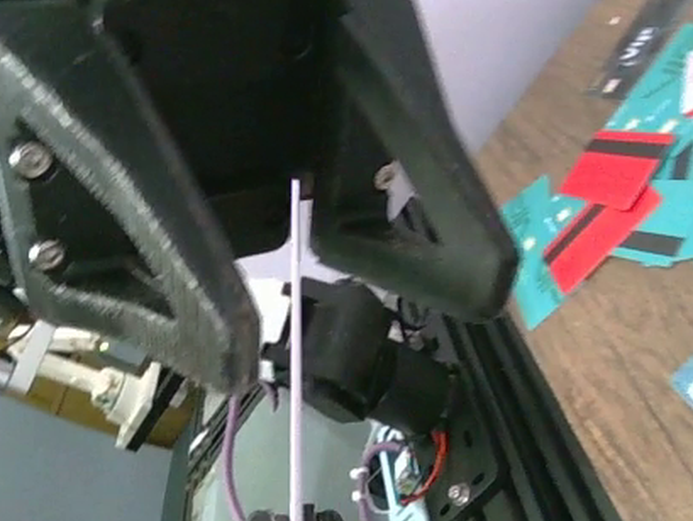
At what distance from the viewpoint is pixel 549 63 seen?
63.7 cm

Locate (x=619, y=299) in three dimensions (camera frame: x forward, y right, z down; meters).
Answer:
(0.424, 0.167, 0.025)

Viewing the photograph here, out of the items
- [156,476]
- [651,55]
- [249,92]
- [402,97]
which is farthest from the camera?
[156,476]

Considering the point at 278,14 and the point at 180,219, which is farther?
the point at 278,14

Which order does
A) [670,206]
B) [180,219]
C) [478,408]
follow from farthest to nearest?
[478,408] > [670,206] > [180,219]

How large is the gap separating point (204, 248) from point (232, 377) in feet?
0.062

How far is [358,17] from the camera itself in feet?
0.466

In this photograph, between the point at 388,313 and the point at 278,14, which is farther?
the point at 388,313

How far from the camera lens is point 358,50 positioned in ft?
0.454

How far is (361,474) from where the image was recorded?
1.835ft

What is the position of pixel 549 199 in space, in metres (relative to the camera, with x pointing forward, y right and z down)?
(0.531, 0.156, -0.046)

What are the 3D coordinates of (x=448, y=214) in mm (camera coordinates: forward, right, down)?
(122, 18, -8)

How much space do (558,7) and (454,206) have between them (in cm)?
64.0

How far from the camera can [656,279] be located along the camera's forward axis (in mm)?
406

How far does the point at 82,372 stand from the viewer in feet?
4.517

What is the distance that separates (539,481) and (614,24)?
37.9cm

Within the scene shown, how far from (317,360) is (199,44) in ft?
1.039

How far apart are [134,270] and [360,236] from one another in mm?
51

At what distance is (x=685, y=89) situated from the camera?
461mm

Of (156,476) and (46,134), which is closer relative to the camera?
(46,134)

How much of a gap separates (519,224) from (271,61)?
430 millimetres

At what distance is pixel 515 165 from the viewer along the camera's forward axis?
60.2 centimetres

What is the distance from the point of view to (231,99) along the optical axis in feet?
0.496
